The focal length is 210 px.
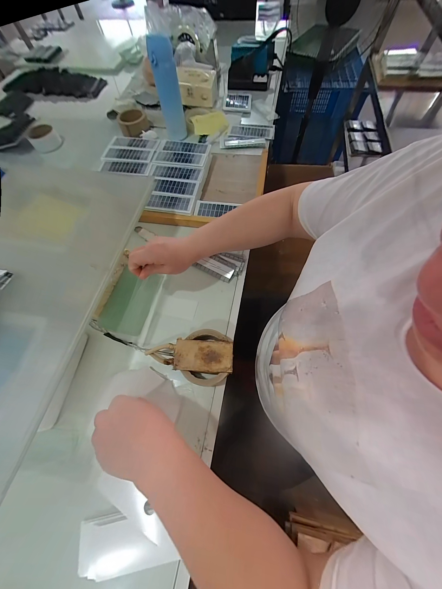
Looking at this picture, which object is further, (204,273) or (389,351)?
(204,273)

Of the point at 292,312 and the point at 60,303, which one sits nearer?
the point at 292,312

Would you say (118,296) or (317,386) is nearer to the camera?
(317,386)

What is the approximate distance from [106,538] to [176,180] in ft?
2.240

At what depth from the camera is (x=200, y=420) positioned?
0.349 metres

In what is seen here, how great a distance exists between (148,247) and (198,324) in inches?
7.07

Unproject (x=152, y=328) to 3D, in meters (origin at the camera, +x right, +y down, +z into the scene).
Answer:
(-0.138, 0.068, 0.421)

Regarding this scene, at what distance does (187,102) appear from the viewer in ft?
2.465

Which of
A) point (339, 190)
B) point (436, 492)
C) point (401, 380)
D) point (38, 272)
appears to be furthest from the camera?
point (38, 272)

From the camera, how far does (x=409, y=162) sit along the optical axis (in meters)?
0.212

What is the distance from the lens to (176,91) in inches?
22.53

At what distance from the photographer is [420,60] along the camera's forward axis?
3.223 ft

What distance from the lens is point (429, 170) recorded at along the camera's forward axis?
19.1 centimetres

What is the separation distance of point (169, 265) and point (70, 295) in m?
0.201

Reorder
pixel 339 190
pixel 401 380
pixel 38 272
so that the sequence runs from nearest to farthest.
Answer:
pixel 401 380 → pixel 339 190 → pixel 38 272

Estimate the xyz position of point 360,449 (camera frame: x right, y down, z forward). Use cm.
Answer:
(12.8, 14.2, 19.1)

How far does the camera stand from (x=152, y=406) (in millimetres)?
260

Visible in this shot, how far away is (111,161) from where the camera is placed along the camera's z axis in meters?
0.581

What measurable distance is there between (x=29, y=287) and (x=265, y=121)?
2.655 ft

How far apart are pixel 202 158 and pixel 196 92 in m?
0.356

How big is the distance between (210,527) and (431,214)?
1.183 feet

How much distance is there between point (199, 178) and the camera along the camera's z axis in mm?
542

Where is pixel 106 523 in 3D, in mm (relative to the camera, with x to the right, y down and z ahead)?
(-160, 319, 290)
